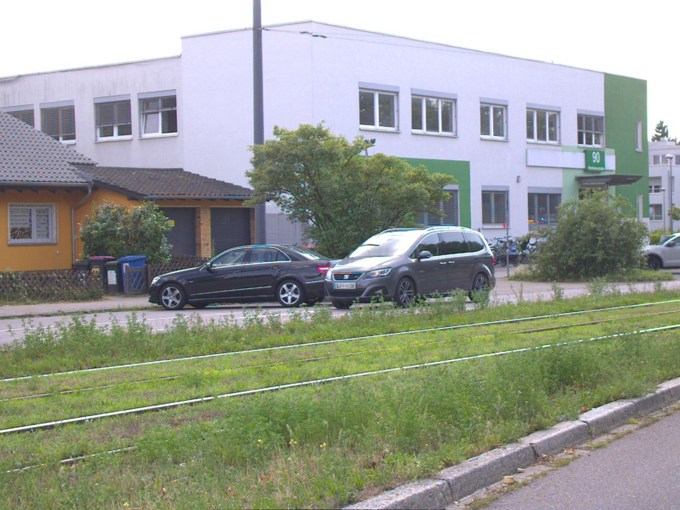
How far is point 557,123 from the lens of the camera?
222 ft

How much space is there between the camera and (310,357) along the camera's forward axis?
17.0 m

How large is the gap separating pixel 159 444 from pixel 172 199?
37.6m

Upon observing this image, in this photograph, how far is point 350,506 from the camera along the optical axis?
711cm

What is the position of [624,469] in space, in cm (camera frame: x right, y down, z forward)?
(172, 129, 885)

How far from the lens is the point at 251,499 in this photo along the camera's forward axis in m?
7.35

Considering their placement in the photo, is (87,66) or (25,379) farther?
(87,66)

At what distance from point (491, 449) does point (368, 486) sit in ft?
5.34

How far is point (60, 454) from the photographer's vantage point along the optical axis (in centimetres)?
993

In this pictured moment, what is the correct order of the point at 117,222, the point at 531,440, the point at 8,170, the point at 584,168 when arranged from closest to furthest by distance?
1. the point at 531,440
2. the point at 117,222
3. the point at 8,170
4. the point at 584,168

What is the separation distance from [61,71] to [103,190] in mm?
16169

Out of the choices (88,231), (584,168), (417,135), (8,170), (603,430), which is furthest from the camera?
(584,168)

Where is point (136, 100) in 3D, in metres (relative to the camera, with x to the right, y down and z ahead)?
(-8.27, -6.23, 59.00)

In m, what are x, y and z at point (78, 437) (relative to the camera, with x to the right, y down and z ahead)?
(-1.94, 1.34, 10.77)

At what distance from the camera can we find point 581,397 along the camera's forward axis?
1080 cm

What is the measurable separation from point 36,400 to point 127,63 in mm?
47227

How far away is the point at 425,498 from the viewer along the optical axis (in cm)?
744

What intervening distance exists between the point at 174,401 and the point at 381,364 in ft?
12.2

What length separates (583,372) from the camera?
1205 centimetres

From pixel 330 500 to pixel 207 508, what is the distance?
620 millimetres

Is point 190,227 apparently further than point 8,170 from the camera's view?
Yes

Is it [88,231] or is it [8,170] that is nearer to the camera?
[8,170]

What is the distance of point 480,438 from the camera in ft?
29.9
